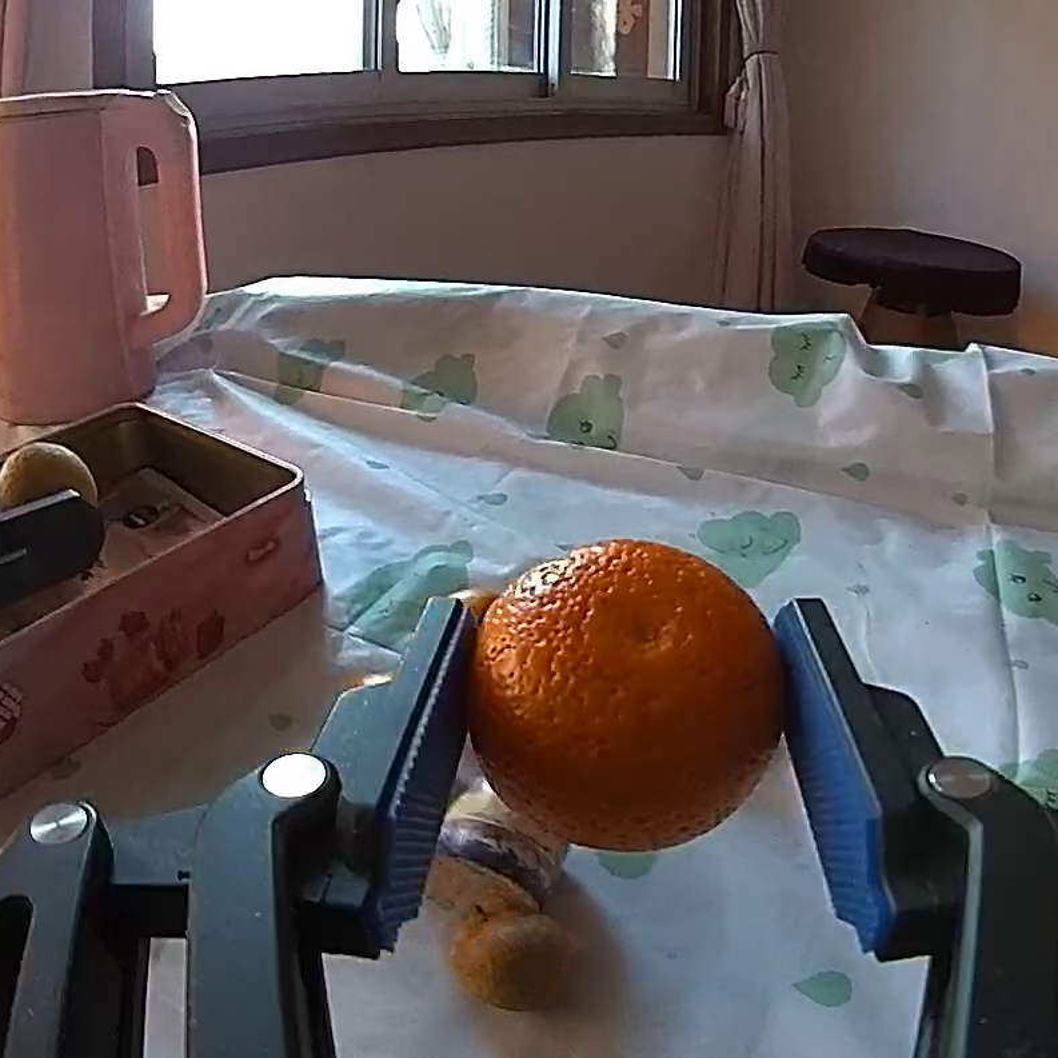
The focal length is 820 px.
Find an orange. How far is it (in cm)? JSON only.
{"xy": [627, 695], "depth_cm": 9.8}
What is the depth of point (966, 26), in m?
2.12
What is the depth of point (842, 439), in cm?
40.9
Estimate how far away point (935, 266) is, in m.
1.92
